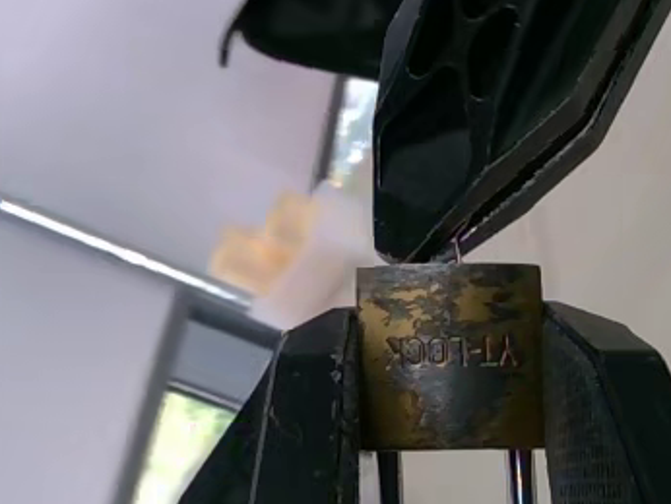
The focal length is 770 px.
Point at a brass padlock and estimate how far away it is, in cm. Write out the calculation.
Location: (448, 330)
Edge pixels: (449, 264), (452, 448)
Span in pixels = √((452 - 449)² + (448 - 264)²) = 184 px
Real span ≈ 2.3 cm
Distance = focal length × real span / span in pixels = 770 × 2.3 / 184 = 9.6 cm
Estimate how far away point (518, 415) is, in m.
0.10
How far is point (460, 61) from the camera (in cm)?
9.7
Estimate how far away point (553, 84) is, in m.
0.09
